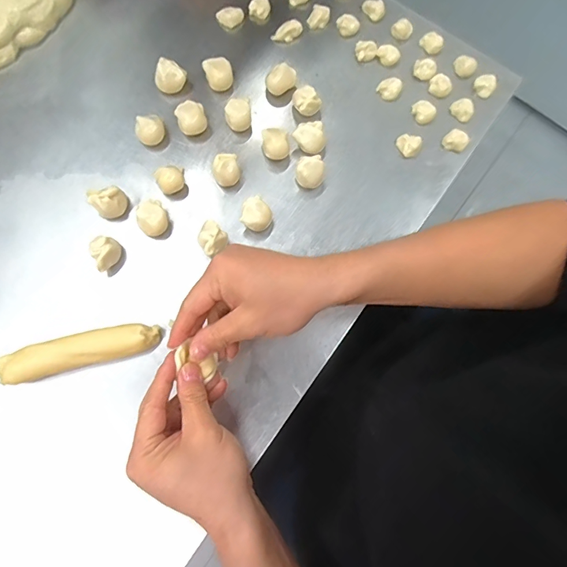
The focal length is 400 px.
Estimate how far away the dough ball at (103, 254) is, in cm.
42.7
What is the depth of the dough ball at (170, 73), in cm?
47.3
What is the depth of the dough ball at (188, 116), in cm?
46.4
